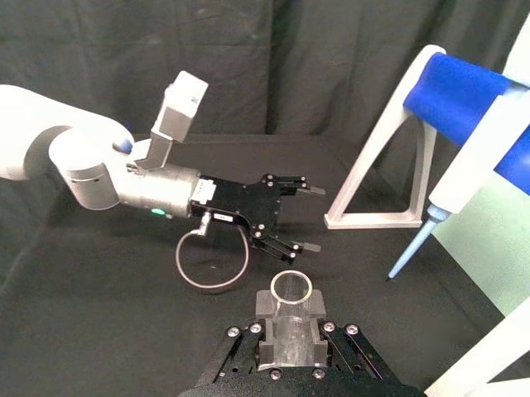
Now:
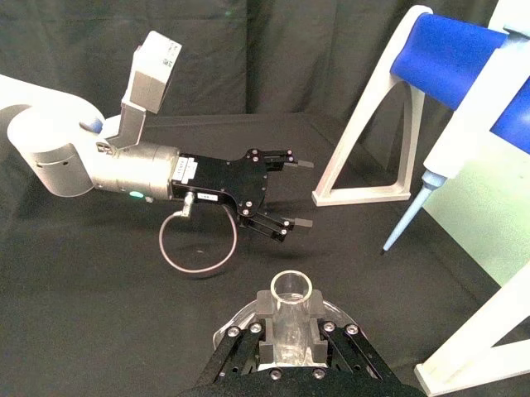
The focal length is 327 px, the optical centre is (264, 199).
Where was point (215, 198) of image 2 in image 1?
[230, 219]
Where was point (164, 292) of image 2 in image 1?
[177, 304]
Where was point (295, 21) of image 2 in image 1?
[316, 50]
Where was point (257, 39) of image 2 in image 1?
[280, 65]
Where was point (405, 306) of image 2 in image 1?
[409, 334]
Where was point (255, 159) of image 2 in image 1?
[270, 183]
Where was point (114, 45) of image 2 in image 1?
[146, 67]
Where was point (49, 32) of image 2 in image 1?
[88, 55]
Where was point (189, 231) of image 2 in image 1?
[204, 247]
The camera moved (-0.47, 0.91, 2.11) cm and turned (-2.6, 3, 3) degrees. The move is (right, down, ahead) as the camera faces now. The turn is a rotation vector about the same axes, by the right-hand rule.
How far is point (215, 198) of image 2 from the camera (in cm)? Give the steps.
Same point in image 1: (230, 219)
Lens distortion: small
With the camera's turn undone = (230, 219) rotated by (2.6, -3, -3) degrees = (213, 206)
Shift in y = 206 − 198 = 8 px, too small to triangulate
Estimated depth ≈ 34.0 cm
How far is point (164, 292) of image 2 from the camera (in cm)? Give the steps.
Same point in image 1: (177, 304)
Lens distortion: small
With the camera's turn undone = (177, 304) rotated by (2.6, -3, -3) degrees = (165, 294)
Shift in y = 294 − 292 = 2 px, too small to triangulate
Estimated depth ≈ 36.0 cm
